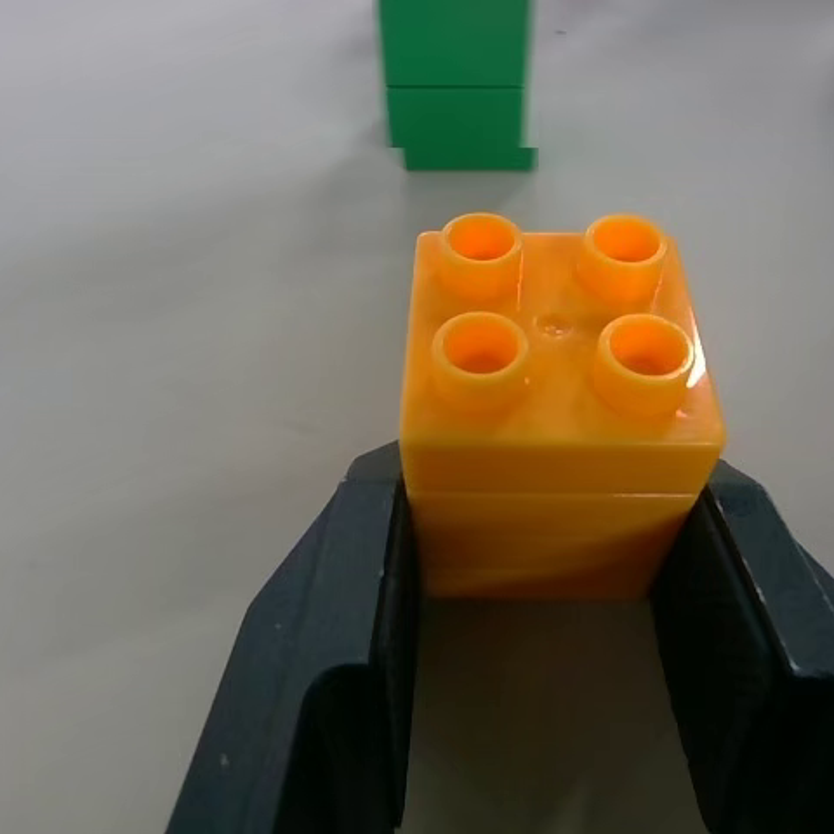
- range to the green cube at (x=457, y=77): 6 inches.
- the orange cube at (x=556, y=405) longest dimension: 2 inches.
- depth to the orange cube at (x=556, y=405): 3 inches.
